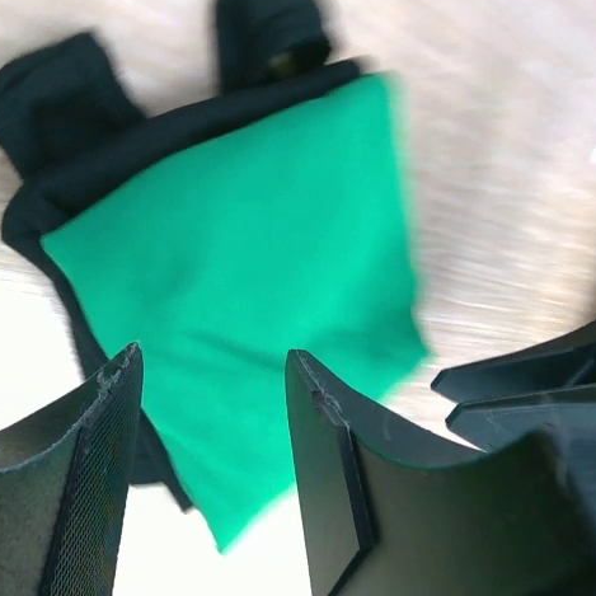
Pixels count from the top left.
Q1. How far are the pincers' tips from the green cloth at <257, 245>?
A1. Approximately 74 mm.

Q2. How far forward until the jaws are level with the black cloth at <73, 135>?
A2. Approximately 100 mm.

Q3. Estimate the left/right move needed to align the gripper with the black cloth at <73, 135>.
A3. Left: 60 mm.

